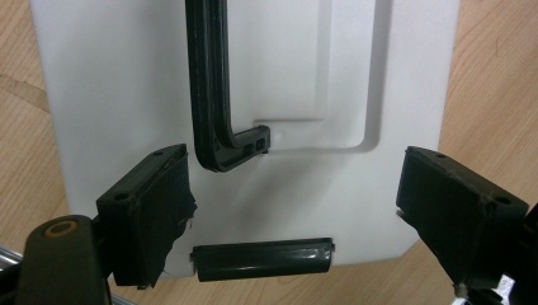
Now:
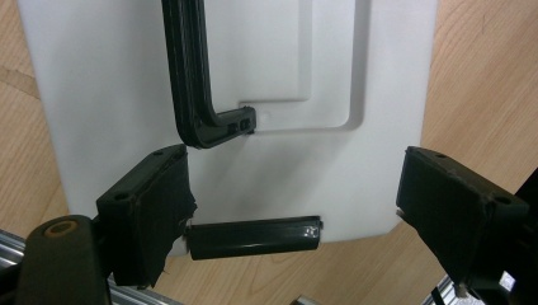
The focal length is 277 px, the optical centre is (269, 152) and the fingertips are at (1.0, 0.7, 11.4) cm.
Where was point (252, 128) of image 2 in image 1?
[266, 148]
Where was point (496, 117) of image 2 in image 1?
[508, 139]
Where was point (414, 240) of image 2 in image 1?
[424, 262]
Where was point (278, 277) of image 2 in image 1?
[284, 298]
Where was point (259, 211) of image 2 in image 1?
[269, 232]
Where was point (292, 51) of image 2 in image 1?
[310, 70]
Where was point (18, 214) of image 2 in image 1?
[17, 228]
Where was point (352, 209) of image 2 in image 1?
[364, 231]
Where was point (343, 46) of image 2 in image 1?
[361, 65]
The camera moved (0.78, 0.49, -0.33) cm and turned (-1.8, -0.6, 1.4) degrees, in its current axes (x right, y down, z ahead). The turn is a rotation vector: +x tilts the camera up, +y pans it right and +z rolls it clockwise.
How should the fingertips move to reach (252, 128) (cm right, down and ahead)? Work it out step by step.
Same point in image 1: (266, 148)
Lens distortion: small
Corrected for the turn = (266, 148) rotated by (1.8, 0.6, -1.4) degrees = (269, 139)
Disparity in x = 269 − 252 = 17 px
Pixels from centre = 269 − 269 = 0 px
Depth = (focal length × move right − pixels from centre × move ahead) / disparity = (277 × 0.78 − 0 × (-0.33)) / 17 = (216.06 − 0) / 17 = 216.06 / 17 = 12.7 cm
Right of the camera = (x − centre x) × depth / focal length = (252 − 269) × 12.7 / 277 = -0.8 cm
Down from the camera = (y − centre y) × depth / focal length = (128 − 152) × 12.7 / 277 = -1.1 cm
From the fingertips = (right, down, depth) − fingertips = (-0.8, -1.1, 12.7) − (1.0, 0.7, 11.4) = (-1.8, -1.8, 1.3) cm
Between the fingers? no
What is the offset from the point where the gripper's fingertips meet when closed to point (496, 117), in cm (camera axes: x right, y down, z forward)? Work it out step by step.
Same point in image 1: (508, 139)
Lens distortion: small
Corrected for the turn = (508, 139) rotated by (1.8, 0.6, -1.4) degrees = (513, 124)
Disparity in x = 513 − 496 = 17 px
Pixels from centre = 513 − 269 = 244 px
Depth = (focal length × move right − pixels from centre × move ahead) / disparity = (277 × 0.78 − 244 × (-0.33)) / 17 = (216.06 − (-80.52)) / 17 = 296.58 / 17 = 17.4 cm
Right of the camera ≈ 14.5 cm
Down from the camera ≈ -2.2 cm
From the fingertips = (right, down, depth) − fingertips = (14.5, -2.2, 17.4) − (1.0, 0.7, 11.4) = (13.5, -2.9, 6.0) cm
Between the fingers? no
